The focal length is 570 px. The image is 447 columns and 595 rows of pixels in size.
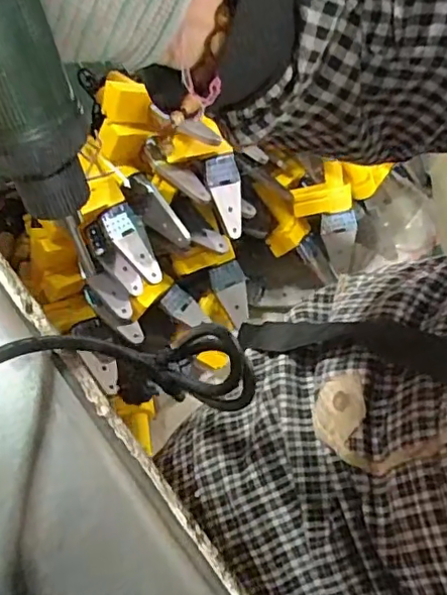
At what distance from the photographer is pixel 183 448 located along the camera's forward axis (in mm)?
457

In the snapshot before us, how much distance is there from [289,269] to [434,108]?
0.991 metres

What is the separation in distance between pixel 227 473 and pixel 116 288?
26.07 inches

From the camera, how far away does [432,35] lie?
0.874 ft

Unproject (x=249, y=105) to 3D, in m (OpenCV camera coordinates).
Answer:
(0.011, -0.083, 0.256)

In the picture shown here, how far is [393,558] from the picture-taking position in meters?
0.325

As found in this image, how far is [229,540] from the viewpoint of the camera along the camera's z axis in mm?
399

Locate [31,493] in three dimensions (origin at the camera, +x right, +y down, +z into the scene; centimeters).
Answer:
(-8.6, 8.8, 24.3)

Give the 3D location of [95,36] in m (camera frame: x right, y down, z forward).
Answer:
(-0.045, -0.090, 0.201)

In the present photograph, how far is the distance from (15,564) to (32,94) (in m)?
0.186

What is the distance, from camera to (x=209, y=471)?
0.423m

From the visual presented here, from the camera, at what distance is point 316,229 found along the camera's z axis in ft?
4.095

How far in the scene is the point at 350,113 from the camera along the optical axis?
0.268 meters

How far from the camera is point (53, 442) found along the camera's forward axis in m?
0.254

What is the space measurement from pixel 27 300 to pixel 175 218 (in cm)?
76.1

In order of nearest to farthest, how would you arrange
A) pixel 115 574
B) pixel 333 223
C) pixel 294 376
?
pixel 115 574
pixel 294 376
pixel 333 223

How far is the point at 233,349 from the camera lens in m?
0.309

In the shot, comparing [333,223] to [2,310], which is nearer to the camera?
[2,310]

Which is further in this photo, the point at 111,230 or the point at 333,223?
the point at 333,223

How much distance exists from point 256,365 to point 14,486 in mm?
264

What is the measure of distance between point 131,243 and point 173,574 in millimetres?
803

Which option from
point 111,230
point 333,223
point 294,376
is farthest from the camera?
point 333,223

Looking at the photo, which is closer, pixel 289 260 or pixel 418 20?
pixel 418 20
